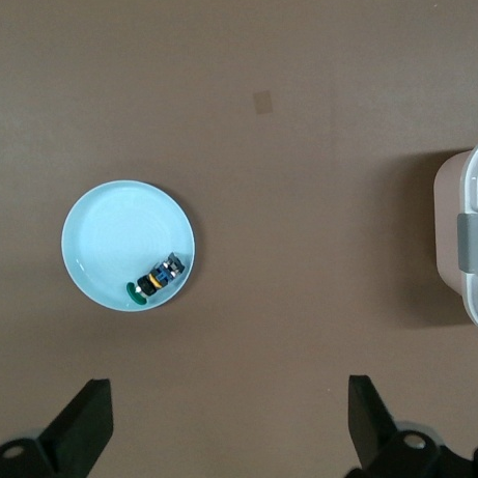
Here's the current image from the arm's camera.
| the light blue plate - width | 186 mm |
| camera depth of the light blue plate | 571 mm |
